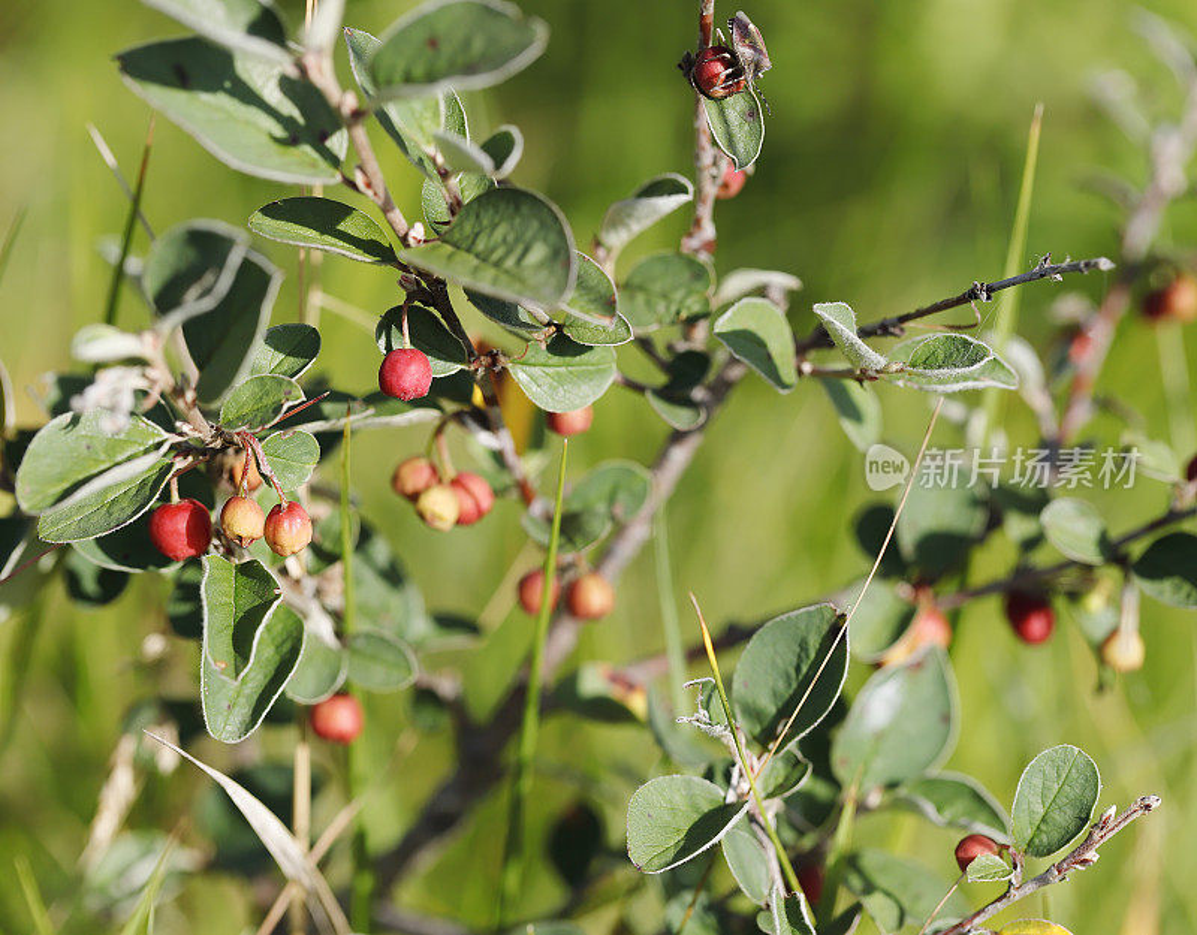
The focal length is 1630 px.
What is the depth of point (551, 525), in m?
0.238
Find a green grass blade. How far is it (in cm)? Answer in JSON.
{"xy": [531, 718], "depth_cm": 23.4}
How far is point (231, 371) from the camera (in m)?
0.197
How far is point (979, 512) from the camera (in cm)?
24.9
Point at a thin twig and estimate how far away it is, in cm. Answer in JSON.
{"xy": [956, 299], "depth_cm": 20.1}
